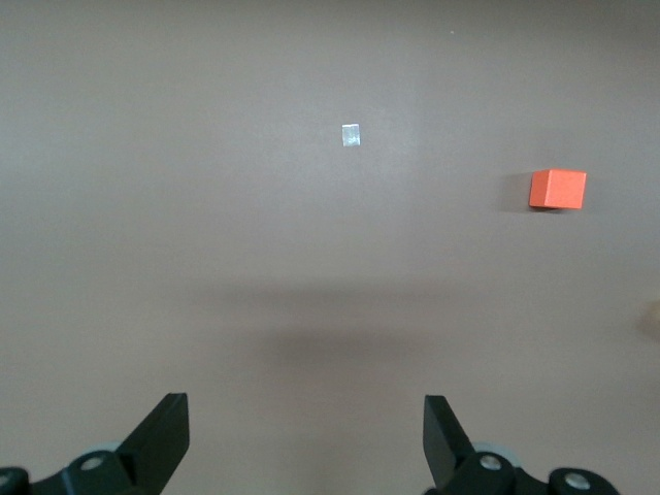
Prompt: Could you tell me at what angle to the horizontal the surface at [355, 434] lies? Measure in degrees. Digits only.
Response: 0

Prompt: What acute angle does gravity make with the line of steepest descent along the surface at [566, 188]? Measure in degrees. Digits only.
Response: 88

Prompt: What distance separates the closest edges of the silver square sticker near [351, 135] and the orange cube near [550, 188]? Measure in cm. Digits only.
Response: 24.4

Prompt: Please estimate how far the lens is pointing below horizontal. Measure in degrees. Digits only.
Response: 83

